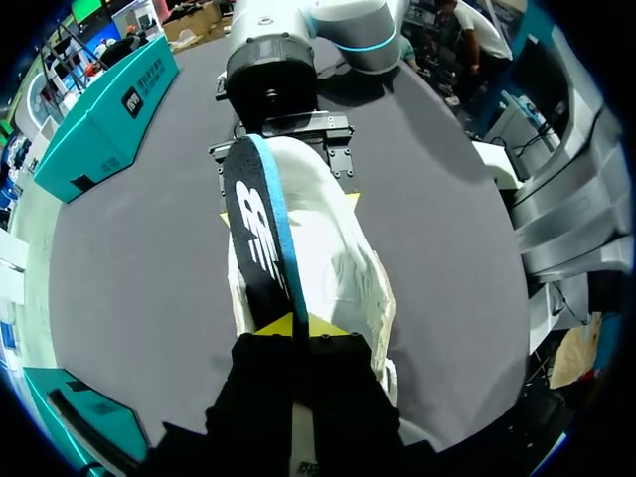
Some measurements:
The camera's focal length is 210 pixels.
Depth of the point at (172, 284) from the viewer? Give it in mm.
198 mm
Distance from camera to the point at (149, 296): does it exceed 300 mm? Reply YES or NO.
NO
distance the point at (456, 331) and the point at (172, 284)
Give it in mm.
329 mm
